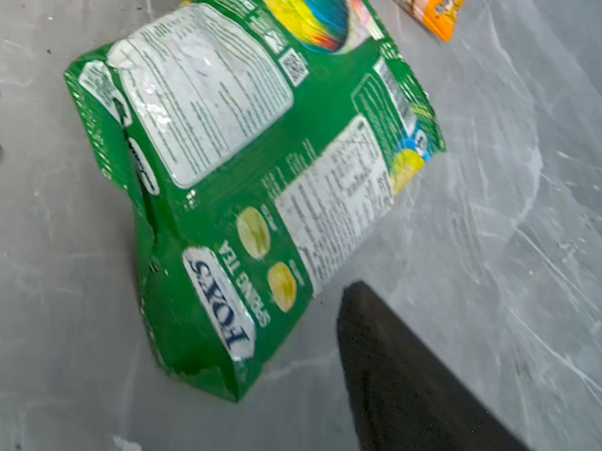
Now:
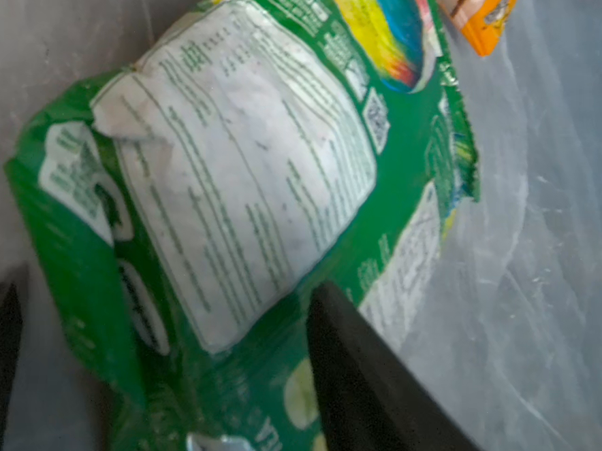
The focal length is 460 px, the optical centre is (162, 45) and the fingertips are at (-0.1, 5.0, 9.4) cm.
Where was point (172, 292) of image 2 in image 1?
[154, 151]
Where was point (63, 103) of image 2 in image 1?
[92, 53]
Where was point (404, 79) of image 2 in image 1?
[326, 45]
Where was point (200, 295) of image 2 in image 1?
[169, 152]
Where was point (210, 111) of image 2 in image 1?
[167, 54]
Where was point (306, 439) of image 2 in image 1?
[260, 267]
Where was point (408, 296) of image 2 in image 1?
[349, 195]
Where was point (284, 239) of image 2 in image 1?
[220, 125]
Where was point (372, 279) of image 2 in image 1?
[302, 168]
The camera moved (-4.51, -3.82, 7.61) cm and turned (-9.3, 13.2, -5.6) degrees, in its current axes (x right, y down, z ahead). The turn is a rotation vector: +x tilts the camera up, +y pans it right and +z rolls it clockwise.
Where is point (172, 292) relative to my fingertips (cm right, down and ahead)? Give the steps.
Same point in image 1: (154, 151)
Lens distortion: small
Corrected for the turn = (154, 151) rotated by (9.3, -13.2, 5.6) degrees = (40, 70)
Shift in y = 70 - 292 = -222 px
Pixels from centre = 70 - 45 = 25 px
Depth = (focal length * move down - pixels from centre * move ahead) / shift = (460 * (-3.82) - 25 * 7.61) / (-222) = (-1757.2 - 190.25) / (-222) = -1947.45 / (-222) = 8.8 cm
Right of the camera ≈ 0.2 cm
Down from the camera ≈ 4.4 cm
Offset = (right, down, depth) - fingertips = (0.2, 4.4, 8.8) - (-0.1, 5.0, 9.4) = (0.3, -0.6, -0.6) cm
Between the fingers? yes
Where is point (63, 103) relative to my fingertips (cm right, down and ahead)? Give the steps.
Same point in image 1: (92, 53)
Lens distortion: small
Corrected for the turn = (92, 53) rotated by (9.3, -13.2, 5.6) degrees = (-21, -37)
Shift in y = -37 - 103 = -140 px
Pixels from centre = -37 - 45 = -82 px
Depth = (focal length * move down - pixels from centre * move ahead) / shift = (460 * (-3.82) - (-82) * 7.61) / (-140) = (-1757.2 - (-624.02)) / (-140) = -1133.18 / (-140) = 8.1 cm
Right of the camera = (x - centre x) * depth / focal length = (63 - 162) * 8.1 / 460 = -1.7 cm
Down from the camera = (y - centre y) * depth / focal length = (103 - 45) * 8.1 / 460 = 1.0 cm
Offset = (right, down, depth) - fingertips = (-1.7, 1.0, 8.1) - (-0.1, 5.0, 9.4) = (-1.6, -4.0, -1.3) cm
Between the fingers? no
